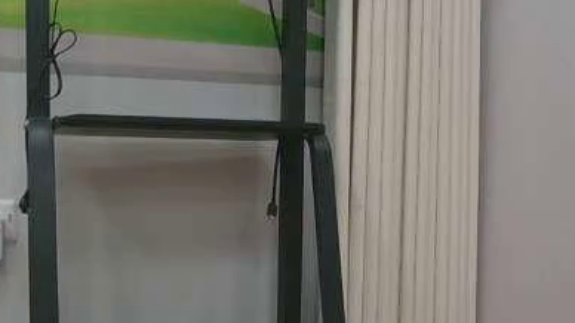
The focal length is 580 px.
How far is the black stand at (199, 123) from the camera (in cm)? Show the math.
Physical size ≈ 50.1 cm
Opposite edges: (28, 125), (315, 123)
Size in the image = √((315 − 28)² + (125 − 123)²) = 287 px
Depth = focal length × physical size ÷ size in the image = 580 × 50.1 ÷ 287 = 101.2 cm
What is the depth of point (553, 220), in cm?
119.7
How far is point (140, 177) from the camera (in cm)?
125.1
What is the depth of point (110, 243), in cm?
124.4
